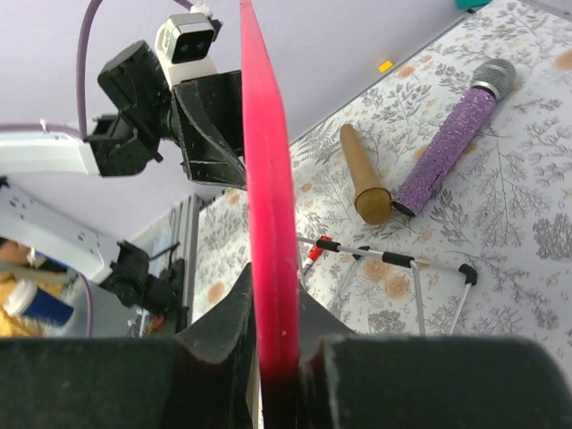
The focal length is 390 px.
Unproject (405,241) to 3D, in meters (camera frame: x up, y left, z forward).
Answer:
(-0.034, -0.148, 0.487)

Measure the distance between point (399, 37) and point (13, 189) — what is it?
73.7cm

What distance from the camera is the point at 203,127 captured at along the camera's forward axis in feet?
1.233

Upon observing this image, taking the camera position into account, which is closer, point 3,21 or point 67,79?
point 3,21

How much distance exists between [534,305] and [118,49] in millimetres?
756

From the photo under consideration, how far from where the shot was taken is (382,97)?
698 mm

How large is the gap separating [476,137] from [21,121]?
33.09 inches

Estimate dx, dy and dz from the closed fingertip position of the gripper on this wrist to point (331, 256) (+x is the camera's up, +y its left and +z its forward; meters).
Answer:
(-0.040, -0.070, 0.400)

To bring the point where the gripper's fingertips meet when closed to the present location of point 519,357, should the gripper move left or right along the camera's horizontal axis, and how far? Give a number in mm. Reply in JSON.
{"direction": "right", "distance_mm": 27}

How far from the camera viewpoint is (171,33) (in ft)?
1.179

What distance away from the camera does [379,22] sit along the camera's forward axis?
753 mm

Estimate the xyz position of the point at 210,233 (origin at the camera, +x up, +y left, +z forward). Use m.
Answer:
(-0.040, 0.157, 0.795)

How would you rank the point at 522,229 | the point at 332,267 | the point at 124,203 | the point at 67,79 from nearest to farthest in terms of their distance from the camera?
the point at 522,229
the point at 332,267
the point at 67,79
the point at 124,203

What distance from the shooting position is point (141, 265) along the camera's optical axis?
662 millimetres

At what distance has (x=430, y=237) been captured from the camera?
0.468 m

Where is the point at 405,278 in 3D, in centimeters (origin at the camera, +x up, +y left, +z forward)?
(-7.5, -13.9, 45.6)

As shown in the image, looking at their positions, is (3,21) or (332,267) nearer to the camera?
(332,267)

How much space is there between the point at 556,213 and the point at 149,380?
1.511 feet

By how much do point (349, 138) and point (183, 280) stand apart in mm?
405

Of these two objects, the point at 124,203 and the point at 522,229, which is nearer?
the point at 522,229

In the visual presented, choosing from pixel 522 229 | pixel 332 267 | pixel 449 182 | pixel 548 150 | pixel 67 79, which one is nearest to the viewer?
pixel 522 229

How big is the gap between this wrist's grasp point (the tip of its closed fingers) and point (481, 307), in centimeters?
31.7

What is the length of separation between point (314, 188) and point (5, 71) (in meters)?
0.619

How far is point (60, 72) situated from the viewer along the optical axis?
72.3 centimetres

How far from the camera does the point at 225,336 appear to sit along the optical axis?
0.248ft

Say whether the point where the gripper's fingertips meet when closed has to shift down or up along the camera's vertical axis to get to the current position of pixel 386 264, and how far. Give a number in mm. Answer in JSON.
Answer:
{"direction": "down", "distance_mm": 43}

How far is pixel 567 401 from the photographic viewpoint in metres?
0.032
